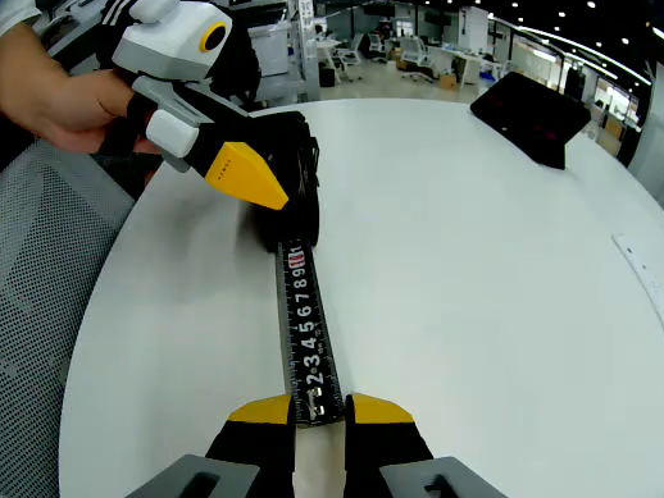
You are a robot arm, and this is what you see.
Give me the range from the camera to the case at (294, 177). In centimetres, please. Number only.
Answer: 17.0
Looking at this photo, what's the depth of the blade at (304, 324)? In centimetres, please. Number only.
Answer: 13.3
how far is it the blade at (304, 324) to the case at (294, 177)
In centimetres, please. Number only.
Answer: 9.3
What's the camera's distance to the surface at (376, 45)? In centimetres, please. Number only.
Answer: 411.2
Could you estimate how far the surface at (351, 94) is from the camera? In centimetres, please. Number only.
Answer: 275.7
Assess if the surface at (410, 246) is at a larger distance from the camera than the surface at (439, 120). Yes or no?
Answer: no
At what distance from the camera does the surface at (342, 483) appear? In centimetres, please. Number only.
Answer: 9.4
